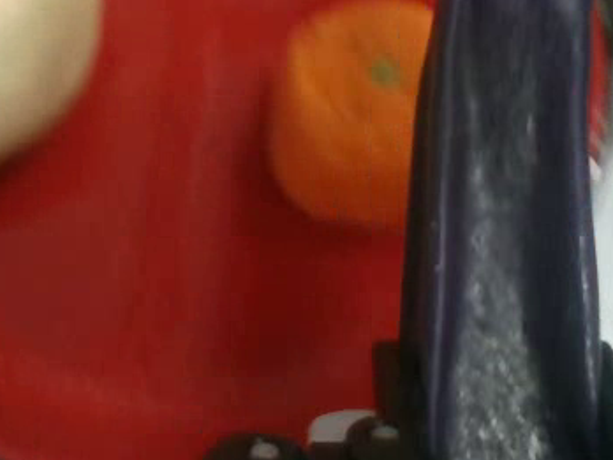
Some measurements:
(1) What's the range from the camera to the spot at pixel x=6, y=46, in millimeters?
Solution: 288 millimeters
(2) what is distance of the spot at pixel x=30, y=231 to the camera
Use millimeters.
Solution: 328 millimeters
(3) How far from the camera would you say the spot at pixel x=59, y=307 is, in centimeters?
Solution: 32.0 centimeters
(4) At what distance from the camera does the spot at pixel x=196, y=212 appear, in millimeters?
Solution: 326 millimeters
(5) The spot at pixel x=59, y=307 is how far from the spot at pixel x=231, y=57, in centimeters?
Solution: 9.4 centimeters
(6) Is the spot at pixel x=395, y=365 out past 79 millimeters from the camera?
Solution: yes
